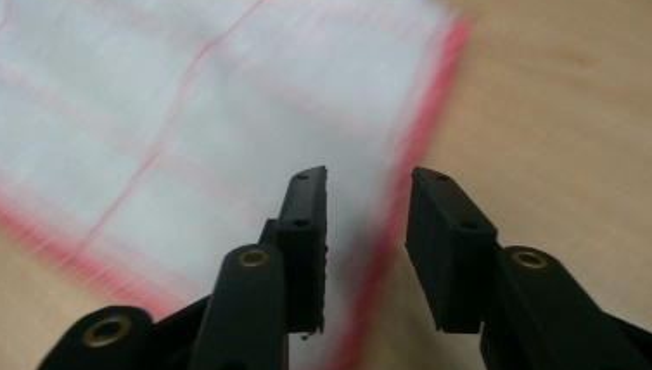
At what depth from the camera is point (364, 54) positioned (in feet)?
0.537

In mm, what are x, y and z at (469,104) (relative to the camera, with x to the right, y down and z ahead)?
(58, -33, 151)

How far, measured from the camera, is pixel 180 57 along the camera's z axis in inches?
6.50

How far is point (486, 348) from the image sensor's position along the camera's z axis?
0.072 metres

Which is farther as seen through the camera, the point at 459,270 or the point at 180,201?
the point at 180,201

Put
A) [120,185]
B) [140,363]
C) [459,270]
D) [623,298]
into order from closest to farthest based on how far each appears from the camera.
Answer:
[140,363] → [459,270] → [623,298] → [120,185]

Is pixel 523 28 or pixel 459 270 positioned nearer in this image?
pixel 459 270

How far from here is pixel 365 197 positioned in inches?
5.23

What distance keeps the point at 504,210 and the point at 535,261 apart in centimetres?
6.5

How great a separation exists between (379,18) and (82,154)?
13.8 cm

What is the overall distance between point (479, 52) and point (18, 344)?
0.198 metres

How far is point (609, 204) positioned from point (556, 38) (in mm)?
82

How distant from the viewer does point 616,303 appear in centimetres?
11.5

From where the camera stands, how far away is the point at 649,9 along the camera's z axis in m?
0.174

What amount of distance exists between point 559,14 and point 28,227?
0.777ft

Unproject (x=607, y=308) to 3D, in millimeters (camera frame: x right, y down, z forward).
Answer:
(87, 38, 114)

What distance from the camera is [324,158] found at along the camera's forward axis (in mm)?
140

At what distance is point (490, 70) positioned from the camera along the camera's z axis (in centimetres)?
15.9

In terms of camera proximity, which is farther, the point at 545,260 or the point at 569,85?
the point at 569,85

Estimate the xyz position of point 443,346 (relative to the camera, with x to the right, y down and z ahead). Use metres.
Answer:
(0.035, 0.048, 0.110)

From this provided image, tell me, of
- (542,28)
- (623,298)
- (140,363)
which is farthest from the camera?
(542,28)

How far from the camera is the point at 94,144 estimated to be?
145 mm

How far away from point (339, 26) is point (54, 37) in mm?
131
